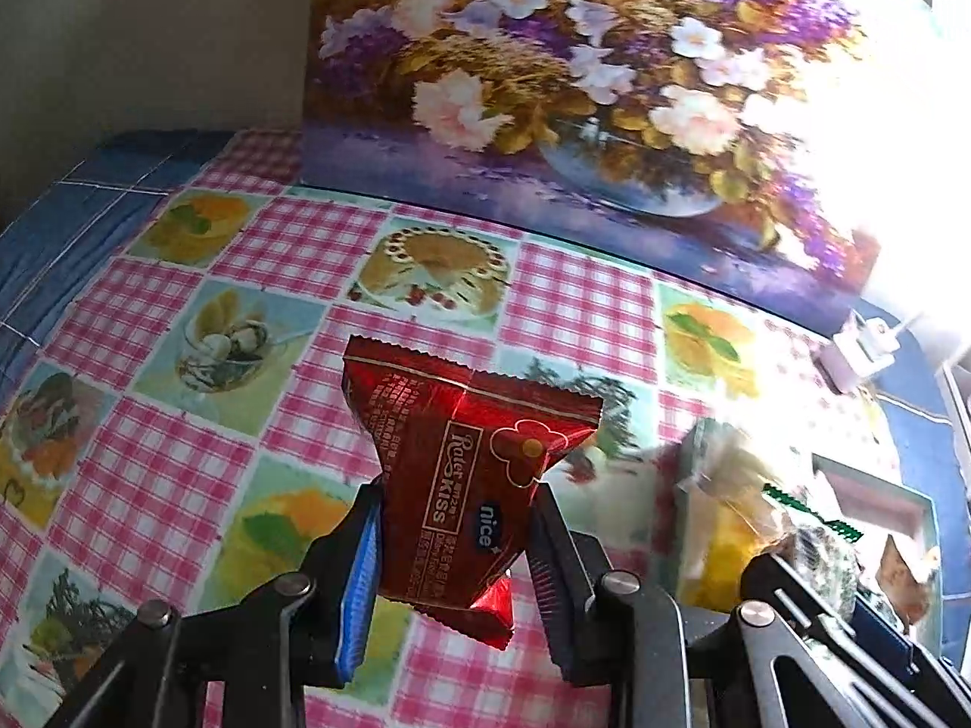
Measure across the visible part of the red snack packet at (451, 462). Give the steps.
Physical size ≈ 6.8 cm
Opposite edges: (414, 605), (475, 371)
Apparent size = √((475 - 414)² + (605 - 371)²) = 242 px
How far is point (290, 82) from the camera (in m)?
0.457
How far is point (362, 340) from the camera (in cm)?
14.1
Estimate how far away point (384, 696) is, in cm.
19.3
